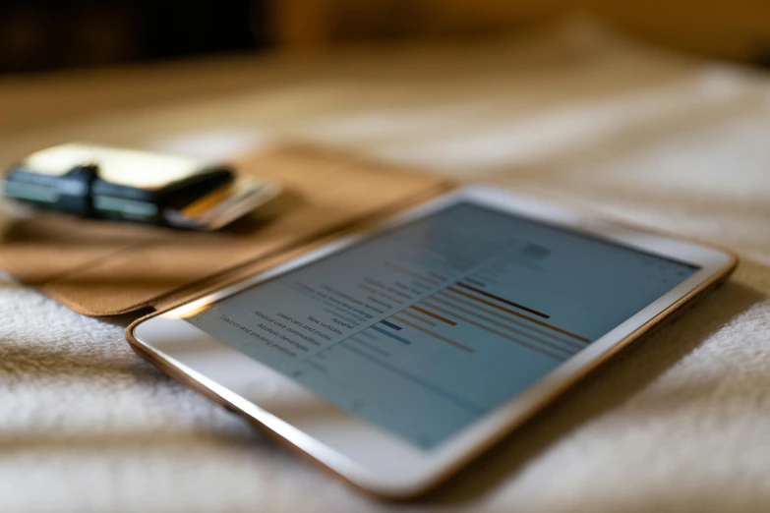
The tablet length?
Approximately 21.0 cm

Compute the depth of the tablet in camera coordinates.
Approximately 37.3 cm

